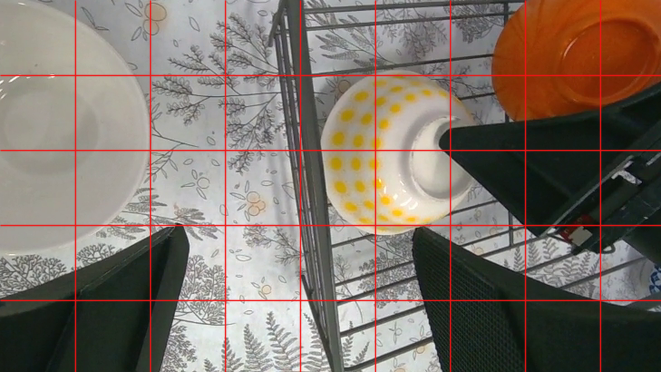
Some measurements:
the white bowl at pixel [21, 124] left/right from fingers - 6.5 inches left.
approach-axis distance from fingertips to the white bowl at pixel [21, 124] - 3.6 inches.
